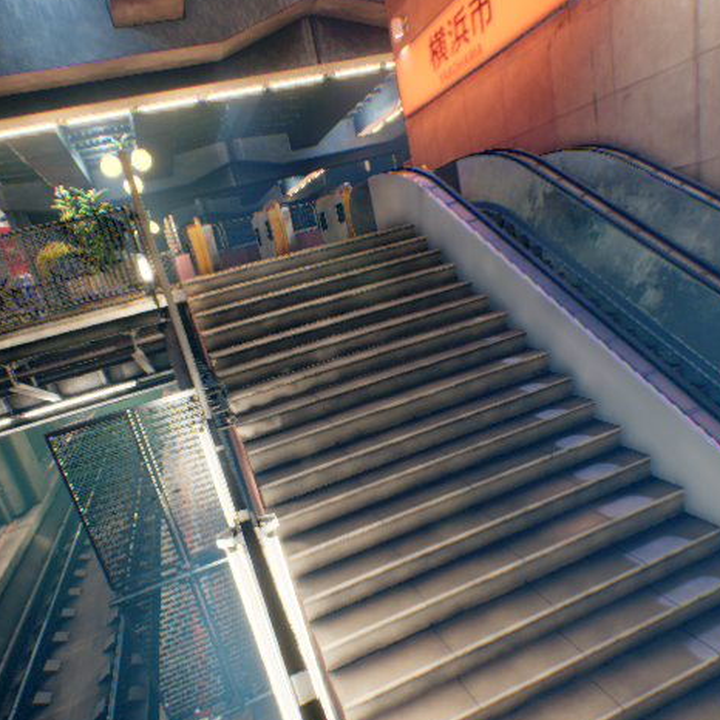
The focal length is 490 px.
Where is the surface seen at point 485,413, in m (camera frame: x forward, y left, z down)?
(5.95, -1.46, 0.66)

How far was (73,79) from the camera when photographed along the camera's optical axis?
51.6 feet

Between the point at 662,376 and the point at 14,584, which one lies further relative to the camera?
the point at 14,584

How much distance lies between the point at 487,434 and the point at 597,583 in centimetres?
182

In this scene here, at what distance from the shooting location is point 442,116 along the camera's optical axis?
14837mm

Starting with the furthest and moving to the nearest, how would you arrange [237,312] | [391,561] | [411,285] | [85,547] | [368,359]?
[85,547] → [411,285] → [237,312] → [368,359] → [391,561]

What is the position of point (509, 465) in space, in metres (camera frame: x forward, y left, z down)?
(5.41, -1.58, 1.17)

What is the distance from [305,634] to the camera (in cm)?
284

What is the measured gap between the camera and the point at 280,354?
6.55m

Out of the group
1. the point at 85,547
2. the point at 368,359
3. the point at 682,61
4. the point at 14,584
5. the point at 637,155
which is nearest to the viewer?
the point at 368,359

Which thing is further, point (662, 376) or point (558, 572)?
point (662, 376)

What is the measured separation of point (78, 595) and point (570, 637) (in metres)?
13.7

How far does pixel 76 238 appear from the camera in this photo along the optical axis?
721 centimetres

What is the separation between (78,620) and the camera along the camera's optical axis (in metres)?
11.7

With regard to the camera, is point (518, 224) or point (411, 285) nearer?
point (411, 285)

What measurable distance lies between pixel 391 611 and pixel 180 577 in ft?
11.6

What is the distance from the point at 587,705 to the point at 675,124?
9.06m

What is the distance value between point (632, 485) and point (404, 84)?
14.1m

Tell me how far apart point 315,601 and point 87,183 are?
3489 cm

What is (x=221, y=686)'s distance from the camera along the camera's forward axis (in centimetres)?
736

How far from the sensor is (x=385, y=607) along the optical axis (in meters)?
4.27

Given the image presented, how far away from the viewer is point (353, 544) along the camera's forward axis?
15.6ft

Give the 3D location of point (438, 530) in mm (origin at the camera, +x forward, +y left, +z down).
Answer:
(4881, -764, 1729)
